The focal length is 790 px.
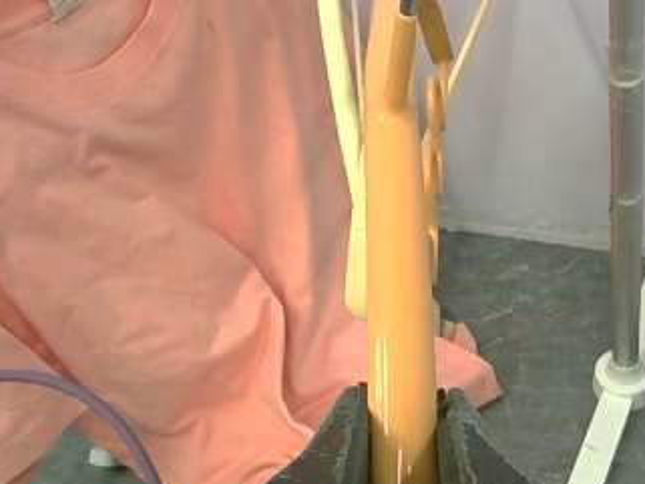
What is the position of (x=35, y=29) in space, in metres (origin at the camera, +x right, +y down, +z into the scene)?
(-0.181, -0.134, 0.541)

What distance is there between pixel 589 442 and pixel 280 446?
0.902 feet

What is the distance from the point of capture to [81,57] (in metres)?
0.569

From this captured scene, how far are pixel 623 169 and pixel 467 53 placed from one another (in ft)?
0.882

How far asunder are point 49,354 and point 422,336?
0.501 meters

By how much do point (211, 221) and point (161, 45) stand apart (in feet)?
0.479

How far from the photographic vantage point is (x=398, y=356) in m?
0.128

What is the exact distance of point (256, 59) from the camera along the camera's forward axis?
0.658 m

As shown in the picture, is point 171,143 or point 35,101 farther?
point 171,143

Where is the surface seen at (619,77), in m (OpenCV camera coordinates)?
(0.182, -0.101, 0.472)

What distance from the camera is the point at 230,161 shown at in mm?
670

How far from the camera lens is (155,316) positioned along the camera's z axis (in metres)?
0.621

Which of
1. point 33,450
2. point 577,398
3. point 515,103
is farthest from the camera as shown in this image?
point 515,103

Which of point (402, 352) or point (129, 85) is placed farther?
point (129, 85)

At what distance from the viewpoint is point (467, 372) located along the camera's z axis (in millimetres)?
720

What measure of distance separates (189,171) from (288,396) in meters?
0.203

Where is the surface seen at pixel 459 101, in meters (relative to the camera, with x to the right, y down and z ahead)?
(0.141, -0.143, 0.812)

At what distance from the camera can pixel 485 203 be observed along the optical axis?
0.894 metres

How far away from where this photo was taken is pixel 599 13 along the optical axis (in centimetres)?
68.3

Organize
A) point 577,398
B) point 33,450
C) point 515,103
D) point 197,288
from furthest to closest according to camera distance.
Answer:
point 515,103
point 577,398
point 197,288
point 33,450

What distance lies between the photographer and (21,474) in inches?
23.24

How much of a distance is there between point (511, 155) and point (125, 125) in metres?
0.414
